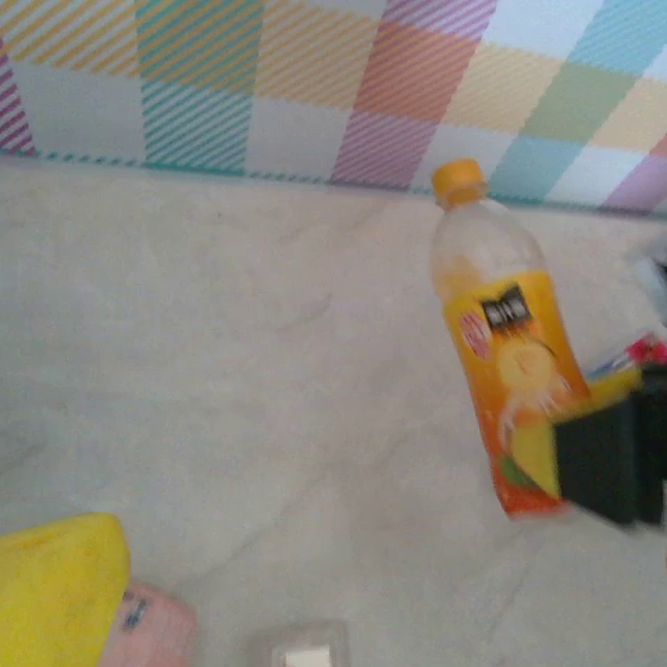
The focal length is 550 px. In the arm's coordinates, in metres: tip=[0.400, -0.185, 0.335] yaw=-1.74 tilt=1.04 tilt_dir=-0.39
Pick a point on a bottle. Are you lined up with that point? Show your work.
Bottle: at (492, 284)
Going straight down, the gripper lands at: (226, 633)
Offset right in the image ≈ 0.096 m
Offset up in the image ≈ 0.153 m
Image right, in the arm's axes = (cos(yaw), sin(yaw)) = (cos(-1.74), sin(-1.74)) = (-0.168, -0.986)
Image up, in the arm's axes = (-sin(yaw), cos(yaw)) = (0.986, -0.168)
Move = offset right × image right + offset up × image up = 0.096 × (-0.168, -0.986) + 0.153 × (0.986, -0.168) = (0.135, -0.120) m
New position = tip + move = (0.400, -0.185) + (0.135, -0.120) = (0.535, -0.305) m
Length of the move = √(0.135² + (-0.120)²) = 0.181 m
Lined up (within 0.02 m)? 0.181 ≥ 0.02, so no
